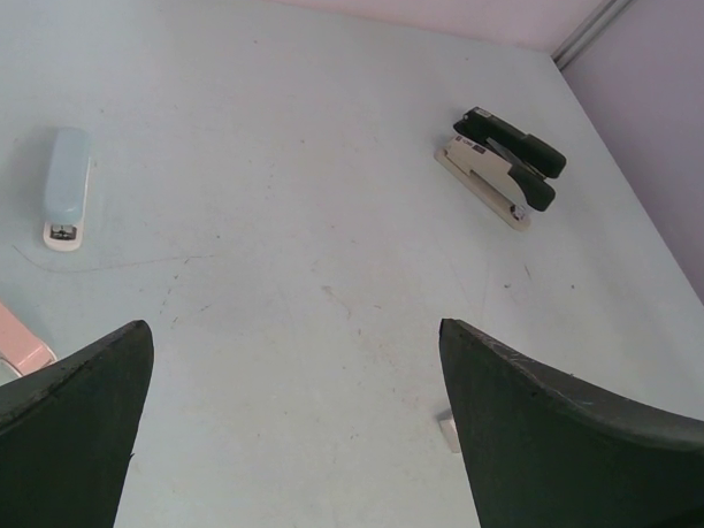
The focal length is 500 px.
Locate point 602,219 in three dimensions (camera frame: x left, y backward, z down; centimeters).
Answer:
(-36.2, -76.1, -6.5)

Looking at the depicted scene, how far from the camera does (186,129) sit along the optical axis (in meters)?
0.501

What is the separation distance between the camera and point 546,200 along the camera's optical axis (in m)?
0.628

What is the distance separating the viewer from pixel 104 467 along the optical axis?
10.5cm

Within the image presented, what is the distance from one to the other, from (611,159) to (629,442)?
0.905 m

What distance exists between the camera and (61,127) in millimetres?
438

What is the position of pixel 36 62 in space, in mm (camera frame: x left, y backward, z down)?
(312, -457, -199)

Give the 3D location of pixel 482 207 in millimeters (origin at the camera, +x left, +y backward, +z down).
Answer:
(-164, -653, -72)

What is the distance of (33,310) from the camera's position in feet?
1.168

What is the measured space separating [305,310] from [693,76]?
735 millimetres

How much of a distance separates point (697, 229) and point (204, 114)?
0.759 m

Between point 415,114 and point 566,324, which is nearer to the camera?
point 566,324

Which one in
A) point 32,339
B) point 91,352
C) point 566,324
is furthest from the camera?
point 566,324

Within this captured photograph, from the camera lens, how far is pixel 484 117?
68.1 cm

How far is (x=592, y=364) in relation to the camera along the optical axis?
1.990 ft

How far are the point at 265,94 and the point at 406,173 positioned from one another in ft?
0.639

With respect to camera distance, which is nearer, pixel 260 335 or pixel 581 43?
pixel 260 335

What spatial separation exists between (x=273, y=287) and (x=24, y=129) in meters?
0.269

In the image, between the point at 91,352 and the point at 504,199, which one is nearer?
the point at 91,352

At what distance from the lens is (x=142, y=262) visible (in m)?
0.414

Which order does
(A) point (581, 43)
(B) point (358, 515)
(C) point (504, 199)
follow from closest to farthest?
(B) point (358, 515) → (C) point (504, 199) → (A) point (581, 43)

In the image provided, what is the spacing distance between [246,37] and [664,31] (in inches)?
26.40

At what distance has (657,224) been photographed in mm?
862
